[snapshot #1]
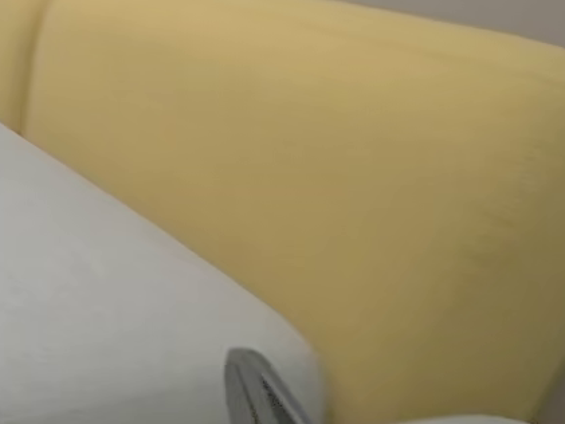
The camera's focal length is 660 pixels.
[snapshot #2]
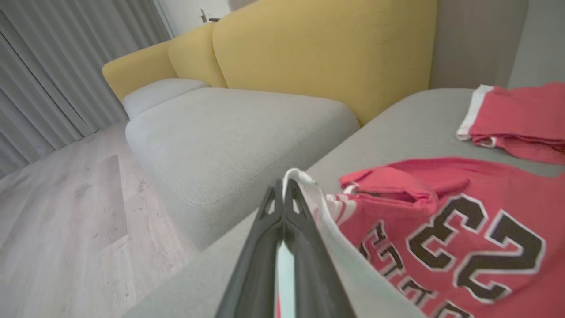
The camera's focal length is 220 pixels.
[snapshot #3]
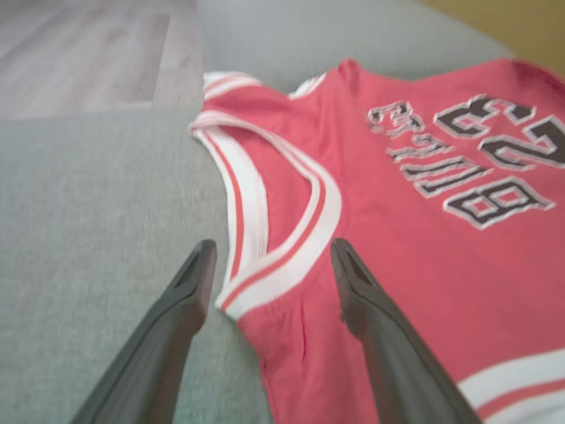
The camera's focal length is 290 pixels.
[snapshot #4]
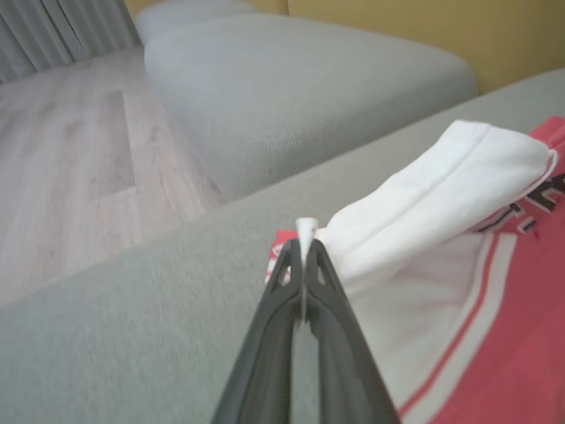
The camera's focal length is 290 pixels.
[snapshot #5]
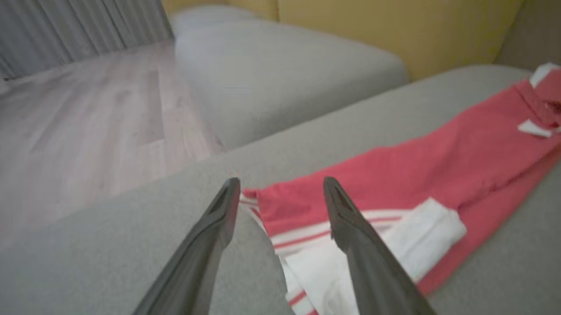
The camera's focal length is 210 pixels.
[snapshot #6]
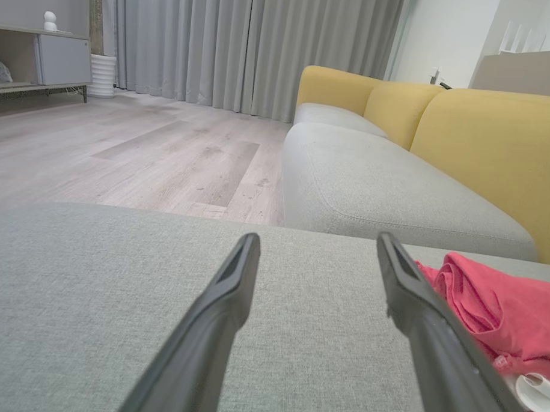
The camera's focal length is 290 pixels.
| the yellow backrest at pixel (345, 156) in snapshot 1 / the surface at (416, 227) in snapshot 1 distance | 124 mm. |
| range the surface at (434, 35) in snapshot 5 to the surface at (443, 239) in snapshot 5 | 675 mm. |
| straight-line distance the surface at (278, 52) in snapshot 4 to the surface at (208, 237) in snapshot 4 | 580 mm. |
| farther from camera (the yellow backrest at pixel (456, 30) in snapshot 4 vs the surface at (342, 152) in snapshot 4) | The yellow backrest at pixel (456, 30) in snapshot 4. |
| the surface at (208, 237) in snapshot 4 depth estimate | 271 mm. |
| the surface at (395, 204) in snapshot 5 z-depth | 195 mm. |
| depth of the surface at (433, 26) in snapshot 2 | 635 mm. |
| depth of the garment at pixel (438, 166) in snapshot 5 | 213 mm. |
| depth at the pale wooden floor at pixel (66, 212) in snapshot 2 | 1232 mm. |
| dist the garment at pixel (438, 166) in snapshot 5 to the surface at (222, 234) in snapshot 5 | 226 mm. |
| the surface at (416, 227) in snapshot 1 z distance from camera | 739 mm. |
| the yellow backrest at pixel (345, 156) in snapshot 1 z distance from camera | 808 mm. |
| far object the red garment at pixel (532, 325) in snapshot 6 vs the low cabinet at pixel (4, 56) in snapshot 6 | The low cabinet. |
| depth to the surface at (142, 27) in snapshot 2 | 2619 mm. |
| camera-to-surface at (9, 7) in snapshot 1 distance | 1511 mm. |
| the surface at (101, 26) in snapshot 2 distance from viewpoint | 2387 mm. |
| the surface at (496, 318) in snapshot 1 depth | 749 mm. |
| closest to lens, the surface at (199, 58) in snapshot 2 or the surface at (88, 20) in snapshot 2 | The surface at (199, 58) in snapshot 2. |
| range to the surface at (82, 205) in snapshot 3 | 158 mm. |
